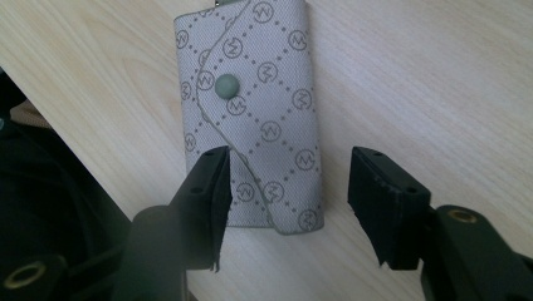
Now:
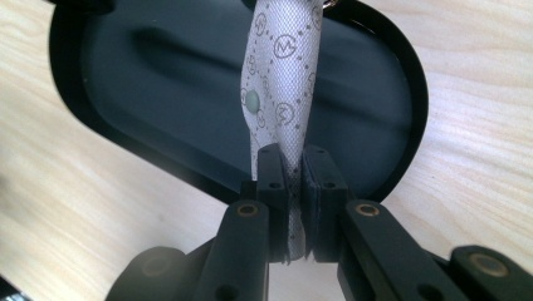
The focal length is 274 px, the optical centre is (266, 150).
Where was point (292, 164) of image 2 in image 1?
moved
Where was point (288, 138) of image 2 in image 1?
moved
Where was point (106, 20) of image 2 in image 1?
out of view
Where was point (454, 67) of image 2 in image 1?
out of view
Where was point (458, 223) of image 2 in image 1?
out of view
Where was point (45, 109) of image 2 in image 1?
out of view
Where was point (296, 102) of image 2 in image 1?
moved
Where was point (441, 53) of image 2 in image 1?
out of view
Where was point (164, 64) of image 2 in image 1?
out of view
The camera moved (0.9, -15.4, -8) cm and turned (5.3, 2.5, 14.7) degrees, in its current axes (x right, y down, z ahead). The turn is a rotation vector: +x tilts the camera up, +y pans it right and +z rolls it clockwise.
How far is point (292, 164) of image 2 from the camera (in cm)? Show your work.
Same point in image 1: it moved, so can't triangulate
Estimated depth ≈ 9.8 cm
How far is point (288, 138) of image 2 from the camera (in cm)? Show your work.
Same point in image 1: it moved, so can't triangulate
Estimated depth ≈ 9.5 cm
